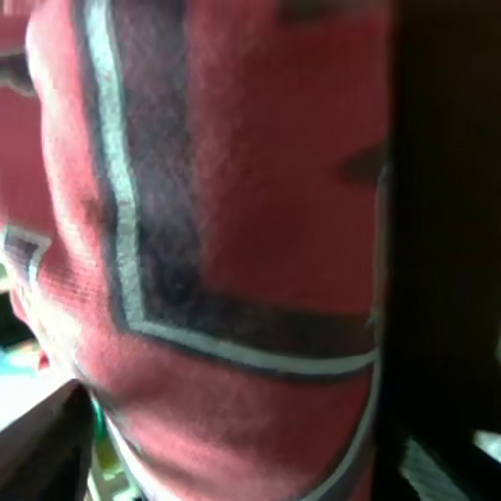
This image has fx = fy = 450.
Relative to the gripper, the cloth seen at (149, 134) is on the left.
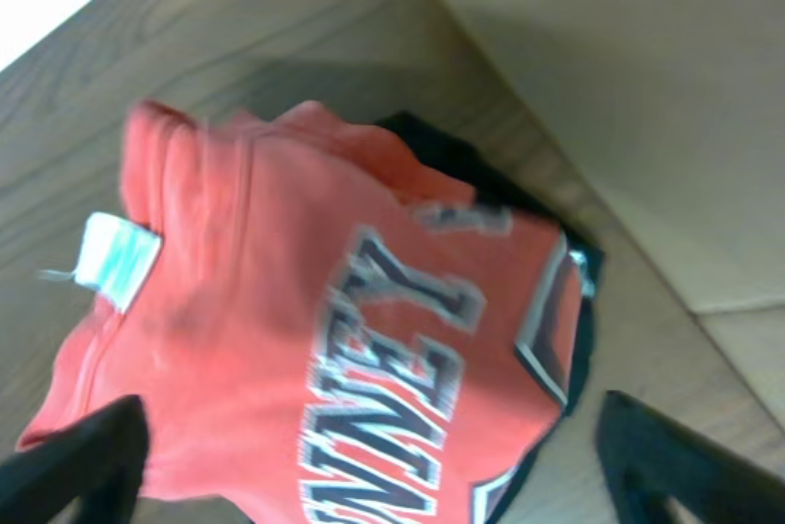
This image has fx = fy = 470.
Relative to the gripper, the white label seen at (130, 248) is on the left.
